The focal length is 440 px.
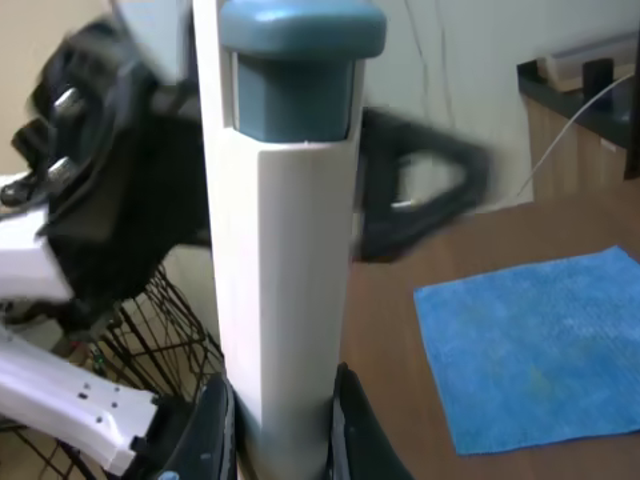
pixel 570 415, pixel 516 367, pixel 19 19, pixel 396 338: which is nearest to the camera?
pixel 570 415

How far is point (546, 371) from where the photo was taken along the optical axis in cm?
53.9

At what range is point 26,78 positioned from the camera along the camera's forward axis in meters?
1.358

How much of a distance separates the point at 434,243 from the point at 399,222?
69.1 cm

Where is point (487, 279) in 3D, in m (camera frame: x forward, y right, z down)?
(0.712, 0.261, 0.062)

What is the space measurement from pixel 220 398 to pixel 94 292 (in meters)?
0.227

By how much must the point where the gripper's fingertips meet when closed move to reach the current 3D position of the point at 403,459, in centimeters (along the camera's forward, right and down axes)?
(39.4, 10.0, 21.3)

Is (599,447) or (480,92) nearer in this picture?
(599,447)

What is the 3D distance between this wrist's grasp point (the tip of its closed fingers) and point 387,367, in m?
0.543

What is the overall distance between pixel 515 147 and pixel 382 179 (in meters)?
1.656

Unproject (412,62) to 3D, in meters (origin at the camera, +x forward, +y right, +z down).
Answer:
(1.513, 0.310, -0.603)

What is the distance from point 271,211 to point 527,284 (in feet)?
2.253

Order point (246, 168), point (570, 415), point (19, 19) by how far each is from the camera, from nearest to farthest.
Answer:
point (246, 168) → point (570, 415) → point (19, 19)

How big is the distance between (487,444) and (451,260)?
357mm

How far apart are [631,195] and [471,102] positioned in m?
0.890

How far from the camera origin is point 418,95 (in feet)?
5.136

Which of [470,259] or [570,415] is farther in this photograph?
[470,259]

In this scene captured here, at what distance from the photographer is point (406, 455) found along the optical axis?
49.5 cm

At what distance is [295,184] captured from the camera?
6.6 centimetres

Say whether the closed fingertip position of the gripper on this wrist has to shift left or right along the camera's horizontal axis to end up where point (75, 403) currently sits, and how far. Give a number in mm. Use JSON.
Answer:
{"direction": "left", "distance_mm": 203}

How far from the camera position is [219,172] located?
0.075 meters

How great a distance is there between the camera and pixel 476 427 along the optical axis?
0.501m

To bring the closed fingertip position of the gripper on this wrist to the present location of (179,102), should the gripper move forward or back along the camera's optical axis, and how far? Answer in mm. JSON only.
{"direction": "forward", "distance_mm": 68}

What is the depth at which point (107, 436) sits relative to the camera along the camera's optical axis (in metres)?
0.360

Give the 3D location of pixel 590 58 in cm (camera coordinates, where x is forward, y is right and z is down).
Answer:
(133.0, 77.4, -52.5)

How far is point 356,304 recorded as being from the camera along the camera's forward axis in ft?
2.460

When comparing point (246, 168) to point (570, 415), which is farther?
point (570, 415)
